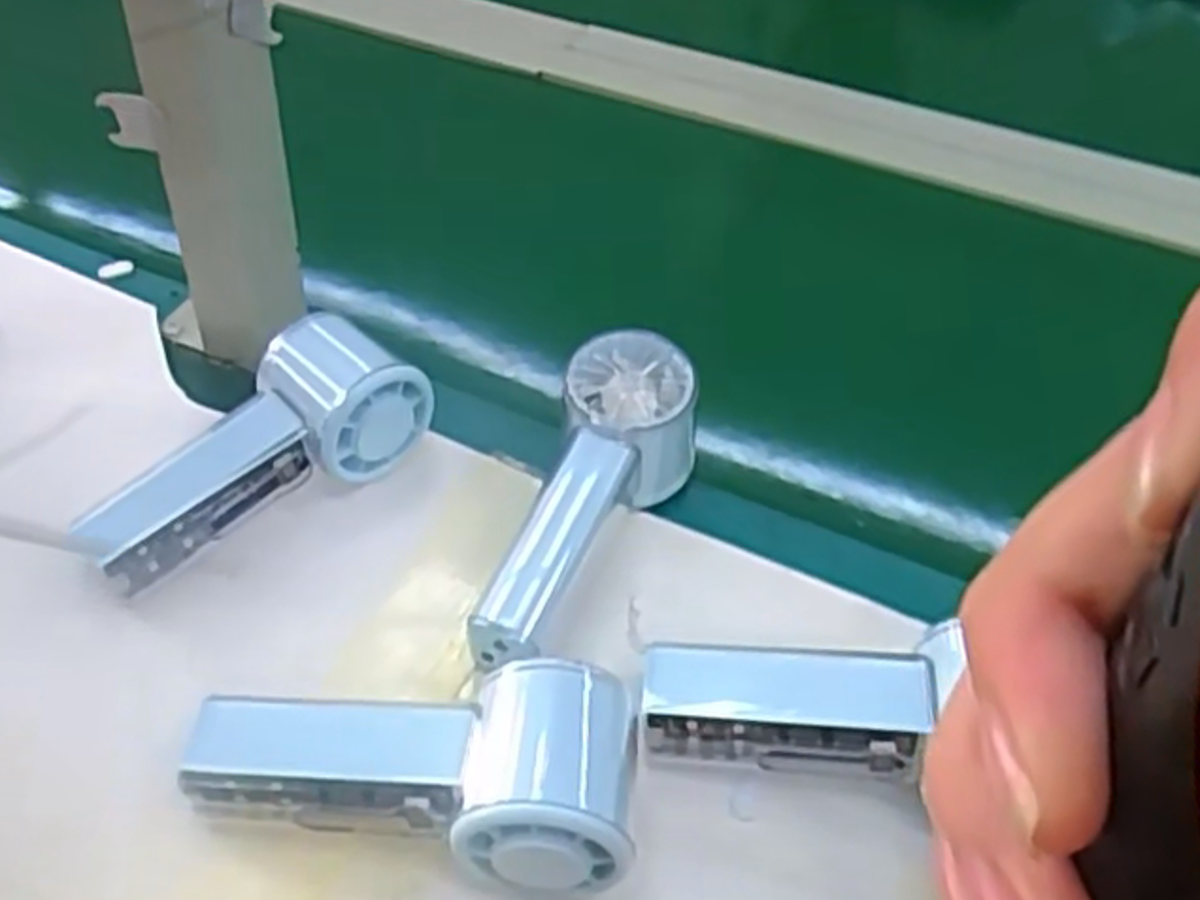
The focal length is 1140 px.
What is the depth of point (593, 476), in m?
0.443
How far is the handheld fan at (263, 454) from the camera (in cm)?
47.9
